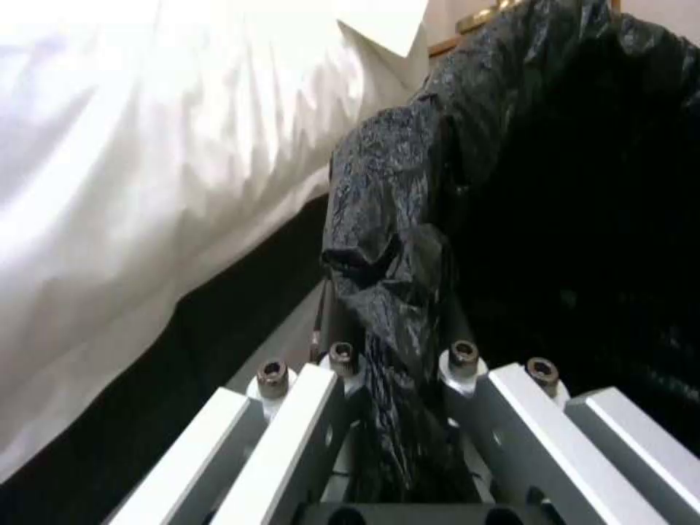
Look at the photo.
Q1. Guess how far the bag seen at [394, 293] is from the lens.
A1. Its depth is about 4 inches.

Q2. Guess how far the spot at [189, 26] is from the lens.
A2. Its depth is about 15 inches.

Q3. Guess how far the spot at [264, 342] is from the lens.
A3. Its depth is about 20 inches.

Q4. Guess how far the spot at [297, 232] is from the lens.
A4. Its depth is about 22 inches.

Q5. Guess how far the spot at [20, 56] is from the lens.
A5. Its depth is about 10 inches.

